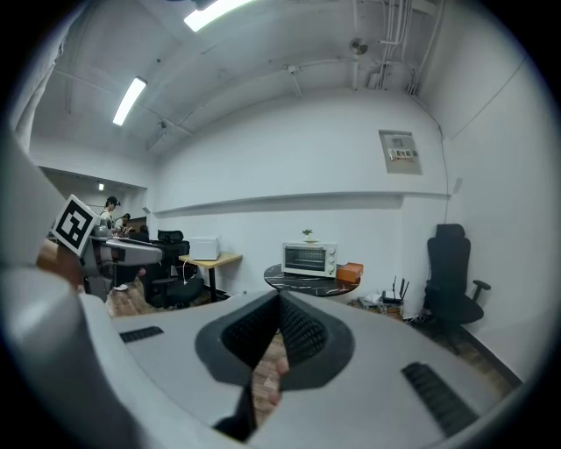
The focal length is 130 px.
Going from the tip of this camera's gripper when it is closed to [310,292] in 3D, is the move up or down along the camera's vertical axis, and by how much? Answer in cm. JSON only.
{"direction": "down", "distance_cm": 34.2}

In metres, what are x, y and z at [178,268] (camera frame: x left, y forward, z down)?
(1.364, 1.429, 0.578)

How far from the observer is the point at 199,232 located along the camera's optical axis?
2.095m

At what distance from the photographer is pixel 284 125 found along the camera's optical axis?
1.507 metres

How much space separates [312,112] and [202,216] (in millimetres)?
2327

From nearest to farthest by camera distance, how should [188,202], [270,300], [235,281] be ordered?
1. [270,300]
2. [235,281]
3. [188,202]

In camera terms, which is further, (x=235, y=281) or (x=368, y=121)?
(x=235, y=281)

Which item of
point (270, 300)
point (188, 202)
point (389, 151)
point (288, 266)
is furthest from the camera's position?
point (188, 202)

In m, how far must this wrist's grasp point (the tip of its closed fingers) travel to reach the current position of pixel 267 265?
1.620

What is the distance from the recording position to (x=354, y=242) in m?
1.337

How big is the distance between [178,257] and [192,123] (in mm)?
2546

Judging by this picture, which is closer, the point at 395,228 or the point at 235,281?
the point at 395,228

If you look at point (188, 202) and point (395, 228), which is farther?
point (188, 202)

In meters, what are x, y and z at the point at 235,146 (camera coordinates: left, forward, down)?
(0.696, 1.742, -1.163)

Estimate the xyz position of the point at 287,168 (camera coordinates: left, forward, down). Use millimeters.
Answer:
(-58, 1460, -650)

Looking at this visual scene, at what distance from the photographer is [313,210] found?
150.2cm

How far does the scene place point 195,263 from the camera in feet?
4.117

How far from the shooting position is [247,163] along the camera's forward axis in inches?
64.72

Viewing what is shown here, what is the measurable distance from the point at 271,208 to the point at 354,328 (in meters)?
1.652

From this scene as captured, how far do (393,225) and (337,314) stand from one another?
1647 millimetres

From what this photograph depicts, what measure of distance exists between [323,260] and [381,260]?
0.864m

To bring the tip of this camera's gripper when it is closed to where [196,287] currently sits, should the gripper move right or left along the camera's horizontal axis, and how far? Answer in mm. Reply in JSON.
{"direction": "left", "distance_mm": 907}

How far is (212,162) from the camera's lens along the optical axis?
6.167 ft

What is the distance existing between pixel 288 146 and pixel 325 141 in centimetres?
44.0

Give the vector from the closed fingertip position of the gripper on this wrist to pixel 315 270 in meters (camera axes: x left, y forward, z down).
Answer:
(-0.254, 0.834, 0.288)

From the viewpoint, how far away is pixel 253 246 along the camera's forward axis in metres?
1.726

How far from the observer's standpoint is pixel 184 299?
3.271 feet
